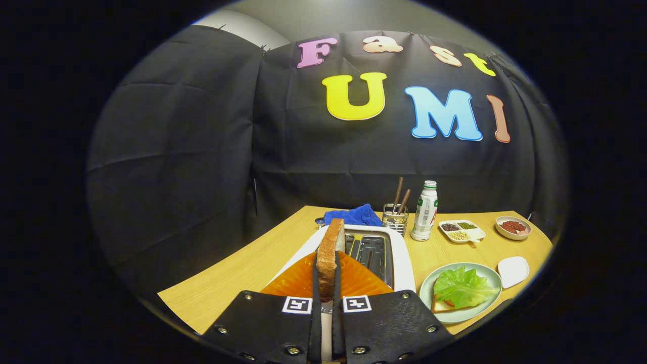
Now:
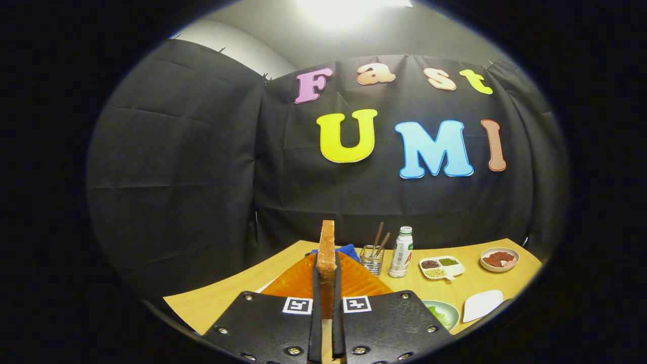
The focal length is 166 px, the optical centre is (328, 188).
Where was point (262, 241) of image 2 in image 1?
[262, 212]
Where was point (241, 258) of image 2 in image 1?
[241, 232]
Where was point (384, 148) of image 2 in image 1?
[394, 109]
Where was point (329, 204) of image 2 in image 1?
[337, 164]
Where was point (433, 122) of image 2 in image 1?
[442, 89]
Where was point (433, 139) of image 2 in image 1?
[443, 104]
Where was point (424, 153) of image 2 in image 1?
[435, 115]
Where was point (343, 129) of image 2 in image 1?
[351, 89]
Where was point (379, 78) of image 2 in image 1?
[386, 48]
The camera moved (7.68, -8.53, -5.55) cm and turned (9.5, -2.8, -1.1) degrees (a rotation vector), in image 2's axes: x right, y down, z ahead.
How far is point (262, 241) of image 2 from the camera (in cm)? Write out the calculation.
Match in image 1: (262, 212)
Lens distortion: too large to triangulate
Depth by eye ≈ 98.8 cm
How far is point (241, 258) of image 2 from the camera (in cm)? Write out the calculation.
Match in image 1: (241, 232)
Lens distortion: too large to triangulate
Depth by eye ≈ 84.5 cm
